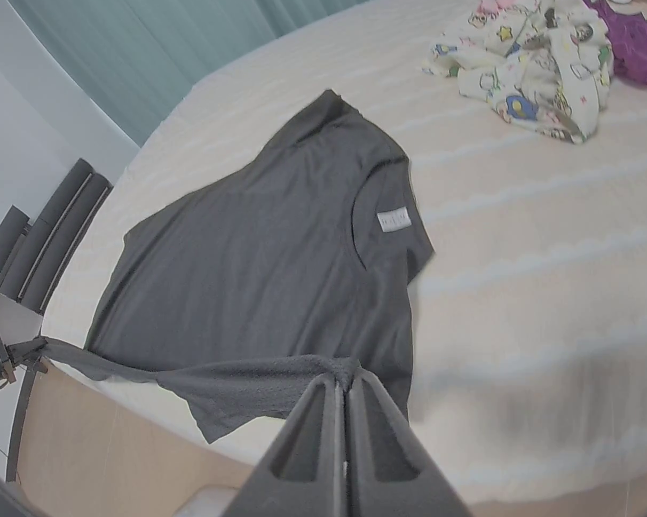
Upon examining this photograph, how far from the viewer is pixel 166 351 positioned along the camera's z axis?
13.04 inches

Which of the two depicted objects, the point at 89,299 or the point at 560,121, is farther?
the point at 89,299

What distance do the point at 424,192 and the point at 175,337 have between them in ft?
1.162

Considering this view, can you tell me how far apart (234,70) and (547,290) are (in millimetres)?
1365

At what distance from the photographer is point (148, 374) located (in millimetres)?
319

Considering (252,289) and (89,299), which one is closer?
(252,289)

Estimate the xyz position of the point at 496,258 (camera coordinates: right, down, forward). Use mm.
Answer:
(149, 2, 214)

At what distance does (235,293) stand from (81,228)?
2.178 metres

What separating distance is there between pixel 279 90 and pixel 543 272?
2.197 feet

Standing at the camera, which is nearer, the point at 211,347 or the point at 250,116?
the point at 211,347

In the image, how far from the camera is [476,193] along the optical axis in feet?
0.825

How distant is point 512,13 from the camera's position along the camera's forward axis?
243 millimetres

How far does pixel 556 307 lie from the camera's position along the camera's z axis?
0.171 metres

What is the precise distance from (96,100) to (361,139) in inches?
108.00

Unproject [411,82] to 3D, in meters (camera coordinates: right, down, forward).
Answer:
(0.146, -0.291, 0.393)

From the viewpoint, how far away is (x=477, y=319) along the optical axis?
199mm

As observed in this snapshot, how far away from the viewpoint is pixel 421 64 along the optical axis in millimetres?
403

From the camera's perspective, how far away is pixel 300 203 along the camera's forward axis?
352mm

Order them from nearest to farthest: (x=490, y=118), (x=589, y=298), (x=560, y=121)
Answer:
(x=589, y=298)
(x=560, y=121)
(x=490, y=118)

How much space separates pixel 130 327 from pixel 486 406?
0.480 m

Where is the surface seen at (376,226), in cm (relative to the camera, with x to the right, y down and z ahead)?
(5.5, -3.3, 28.2)

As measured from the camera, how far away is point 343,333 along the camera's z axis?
24.0cm

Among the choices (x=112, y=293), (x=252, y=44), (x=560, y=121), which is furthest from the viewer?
(x=252, y=44)
